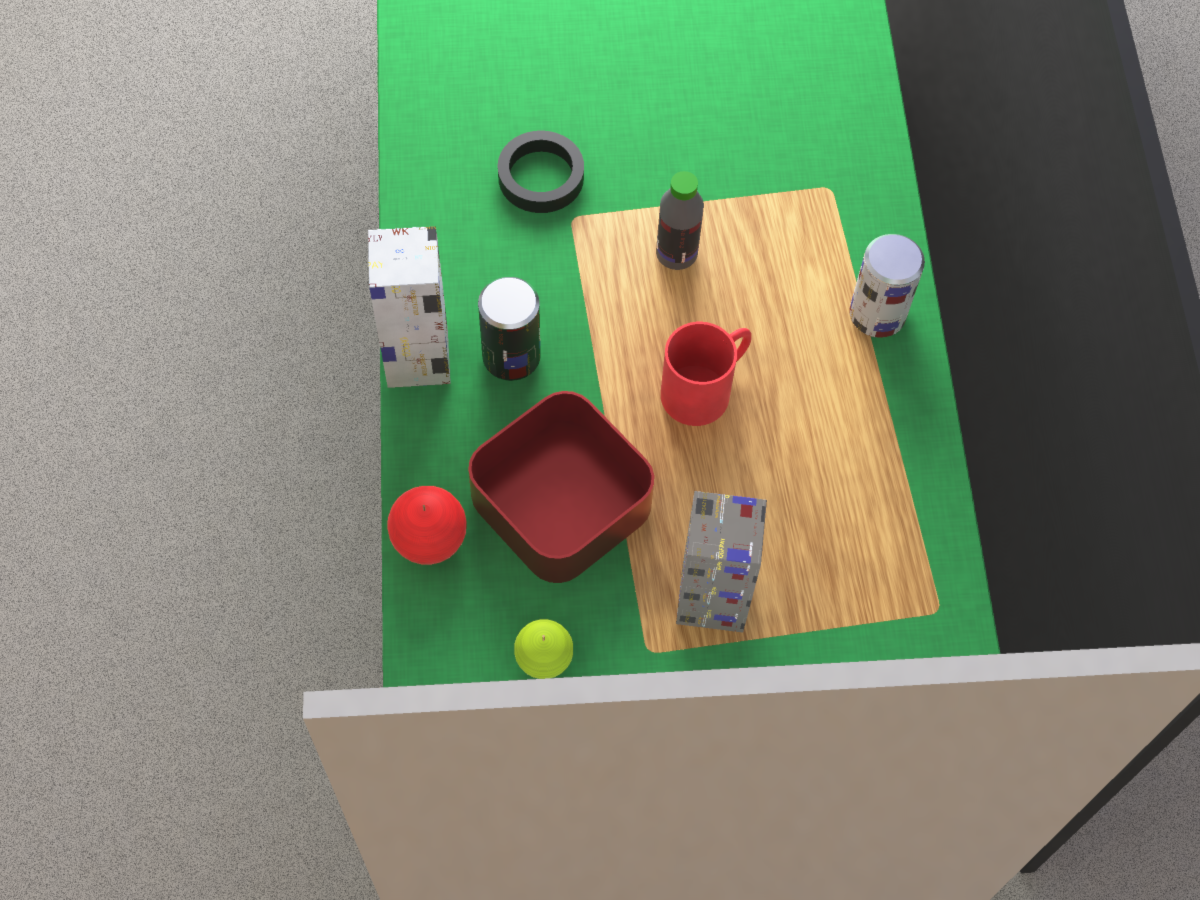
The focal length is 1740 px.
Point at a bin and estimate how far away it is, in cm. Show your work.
Location: (561, 486)
Edge pixels: (511, 422), (612, 548)
Size in pixels = √((612 − 511)² + (548 − 422)²) = 161 px
True size ≈ 17.6 cm
Distance = focal length × true size ÷ size in pixels = 1740 × 17.6 ÷ 161 = 190.2 cm
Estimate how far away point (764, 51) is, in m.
2.184
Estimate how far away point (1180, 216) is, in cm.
310.0
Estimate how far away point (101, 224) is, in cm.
304.6
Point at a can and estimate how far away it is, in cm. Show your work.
Location: (886, 285)
Edge pixels: (858, 276), (913, 294)
Size in pixels = √((913 − 858)² + (294 − 276)²) = 58 px
True size ≈ 6.3 cm
Distance = focal length × true size ÷ size in pixels = 1740 × 6.3 ÷ 58 = 189.0 cm
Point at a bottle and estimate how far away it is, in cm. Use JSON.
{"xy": [680, 222], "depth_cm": 194.9}
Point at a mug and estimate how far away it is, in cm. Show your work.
Location: (700, 363)
Edge pixels: (695, 425), (711, 323)
Size in pixels = √((711 − 695)² + (425 − 323)²) = 103 px
True size ≈ 11.5 cm
Distance = focal length × true size ÷ size in pixels = 1740 × 11.5 ÷ 103 = 194.3 cm
